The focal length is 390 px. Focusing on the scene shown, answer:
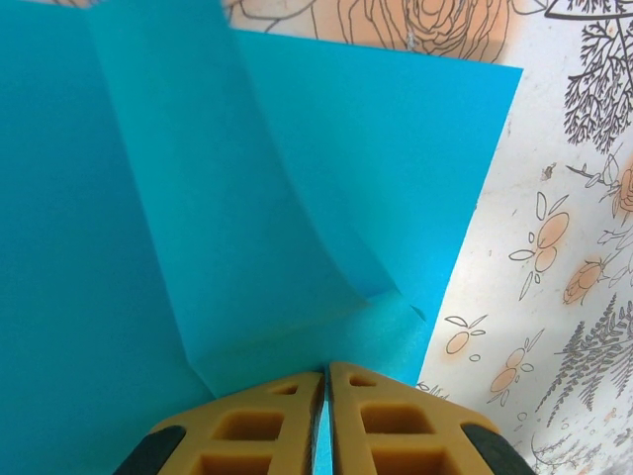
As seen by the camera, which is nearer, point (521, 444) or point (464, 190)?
point (464, 190)

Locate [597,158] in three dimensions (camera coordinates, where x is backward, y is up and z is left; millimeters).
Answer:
(-105, 22, -78)

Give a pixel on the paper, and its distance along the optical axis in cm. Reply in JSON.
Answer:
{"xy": [247, 199], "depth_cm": 6.5}

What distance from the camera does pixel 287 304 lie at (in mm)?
78

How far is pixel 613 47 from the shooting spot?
0.289 ft

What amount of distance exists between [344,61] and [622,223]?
123 mm

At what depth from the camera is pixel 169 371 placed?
0.241 feet

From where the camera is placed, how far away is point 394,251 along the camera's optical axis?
0.274 ft

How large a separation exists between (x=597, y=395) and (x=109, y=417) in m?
0.236

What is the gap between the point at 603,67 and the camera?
9.0 cm

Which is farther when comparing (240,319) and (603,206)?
(603,206)

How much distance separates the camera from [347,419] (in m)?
0.065

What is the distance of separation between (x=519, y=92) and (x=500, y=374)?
0.100 m

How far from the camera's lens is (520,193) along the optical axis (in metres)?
0.096

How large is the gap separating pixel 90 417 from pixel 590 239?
14.4 cm

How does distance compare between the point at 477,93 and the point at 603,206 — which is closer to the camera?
the point at 477,93

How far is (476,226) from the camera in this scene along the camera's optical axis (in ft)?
0.307

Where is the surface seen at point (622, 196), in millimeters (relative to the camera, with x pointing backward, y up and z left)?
(-121, 13, -97)
